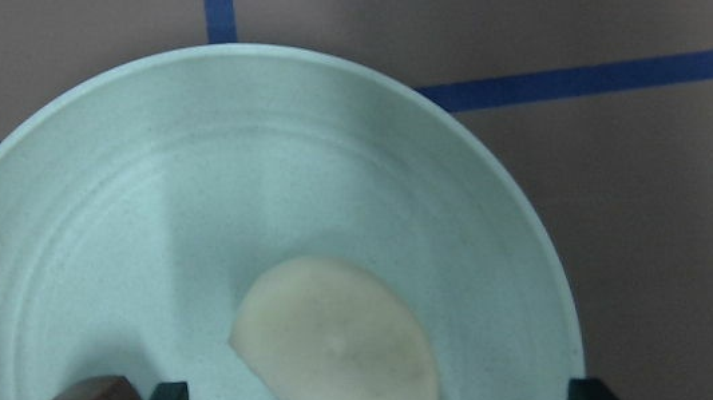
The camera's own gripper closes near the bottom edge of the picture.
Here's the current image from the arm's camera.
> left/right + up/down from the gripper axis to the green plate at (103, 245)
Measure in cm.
left by 8 and up by 3
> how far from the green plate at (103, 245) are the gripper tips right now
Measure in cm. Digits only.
10
